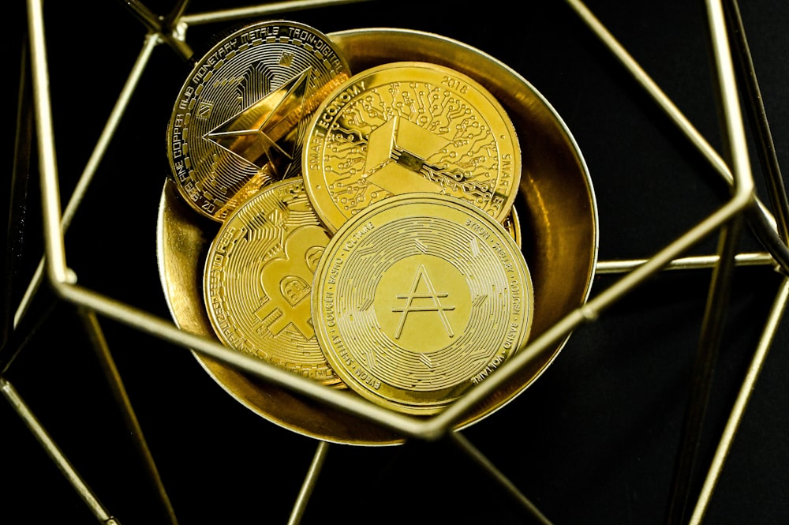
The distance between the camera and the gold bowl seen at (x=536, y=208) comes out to 22.9 centimeters.
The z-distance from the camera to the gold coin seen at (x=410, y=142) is 21.6 centimeters.
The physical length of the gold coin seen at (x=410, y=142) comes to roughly 4.1 centimeters.
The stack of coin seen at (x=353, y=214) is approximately 6.8 centimeters in width.
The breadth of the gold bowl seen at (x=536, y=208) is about 8.4 centimeters.
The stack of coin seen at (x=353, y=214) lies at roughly 20.9 centimeters from the camera.
